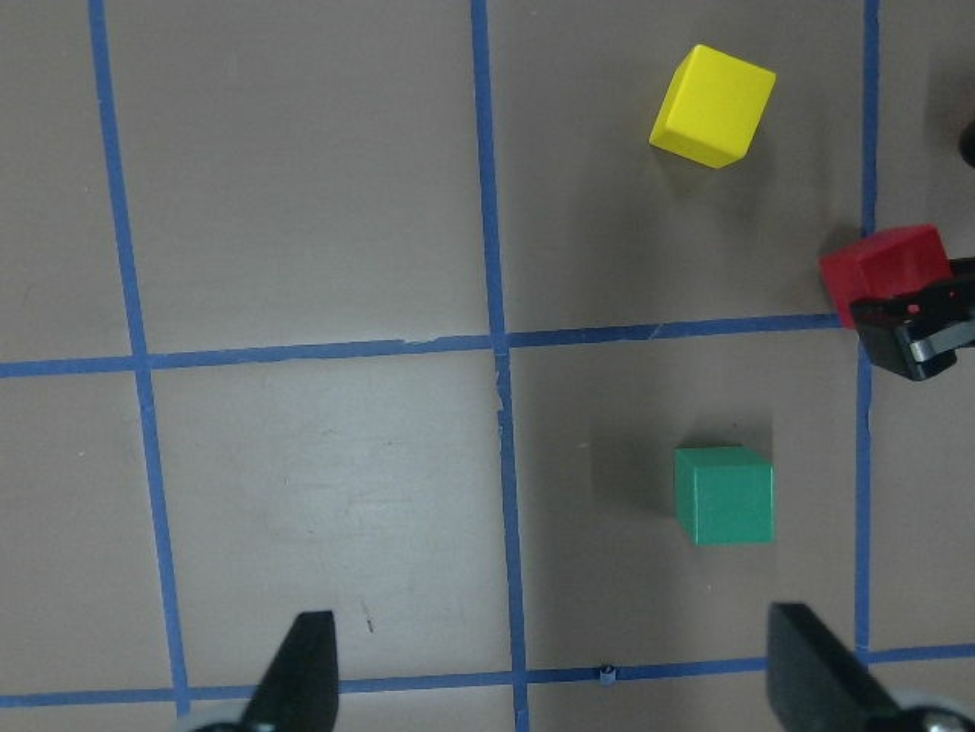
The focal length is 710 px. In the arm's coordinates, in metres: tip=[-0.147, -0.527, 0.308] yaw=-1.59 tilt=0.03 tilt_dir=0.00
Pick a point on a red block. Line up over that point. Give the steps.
Red block: at (891, 263)
Going straight down, the gripper lands at: (514, 413)
Offset right in the picture ≈ 0.219 m
Offset up in the picture ≈ 0.092 m
Picture right, in the arm's axes = (cos(yaw), sin(yaw)) = (cos(-1.59), sin(-1.59)) = (-0.019, -1.000)
Picture up, in the arm's axes = (-sin(yaw), cos(yaw)) = (1.000, -0.019)
Move = offset right × picture right + offset up × picture up = 0.219 × (-0.019, -1.000) + 0.092 × (1.000, -0.019) = (0.088, -0.221) m
Target = tip + move = (-0.147, -0.527) + (0.088, -0.221) = (-0.059, -0.748) m
Length of the move = √(0.088² + (-0.221)²) = 0.238 m
Lined up to begin with (within 0.02 m)? 0.238 ≥ 0.02, so no
